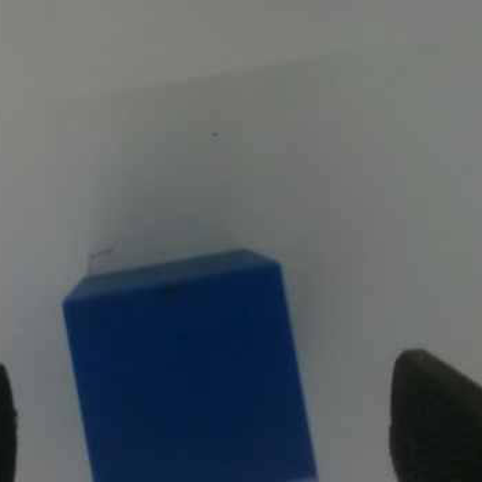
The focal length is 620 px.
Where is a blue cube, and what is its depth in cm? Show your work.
Pixel: (180, 326)
Edges: (80, 398), (294, 361)
Size in pixels = √((294 − 80)² + (398 − 361)²) = 217 px
Real size ≈ 5.0 cm
Depth = focal length × real size ÷ size in pixels = 620 × 5.0 ÷ 217 = 14.3 cm
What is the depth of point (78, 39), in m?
0.185
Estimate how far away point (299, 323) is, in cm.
19.2
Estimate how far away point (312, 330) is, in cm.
19.3
